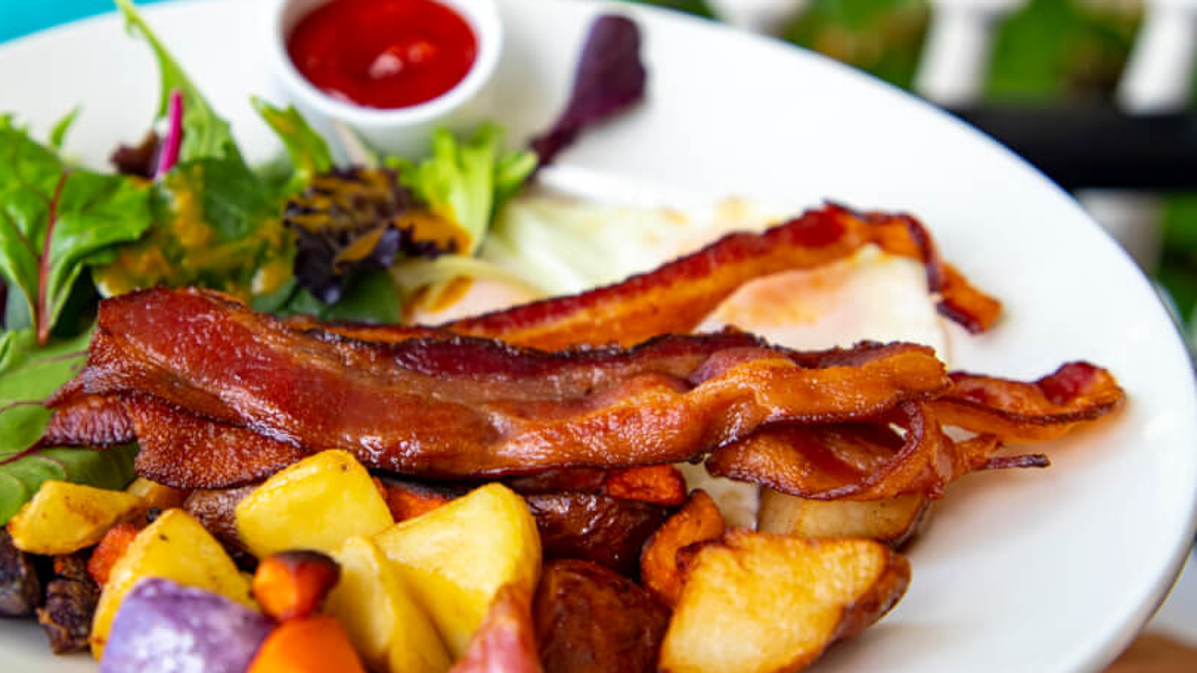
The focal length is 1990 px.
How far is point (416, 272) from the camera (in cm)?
47.0
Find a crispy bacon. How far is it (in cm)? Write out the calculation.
Pixel: (478, 385)
Endpoints: (84, 368), (937, 391)
Span in the image = √((937 − 84)² + (391 − 368)²) = 853 px
Actual span ≈ 15.8 cm
Distance = focal length × actual span ÷ span in the image = 1990 × 15.8 ÷ 853 = 36.9 cm
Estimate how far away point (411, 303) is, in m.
0.464
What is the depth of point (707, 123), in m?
0.512
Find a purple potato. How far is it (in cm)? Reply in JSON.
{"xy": [179, 658], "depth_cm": 31.3}
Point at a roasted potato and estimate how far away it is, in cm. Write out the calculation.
Pixel: (772, 608)
Endpoints: (657, 660), (905, 560)
Span in the image = √((905 − 657)² + (660 − 560)²) = 267 px
Actual span ≈ 4.5 cm
Distance = focal length × actual span ÷ span in the image = 1990 × 4.5 ÷ 267 = 33.5 cm
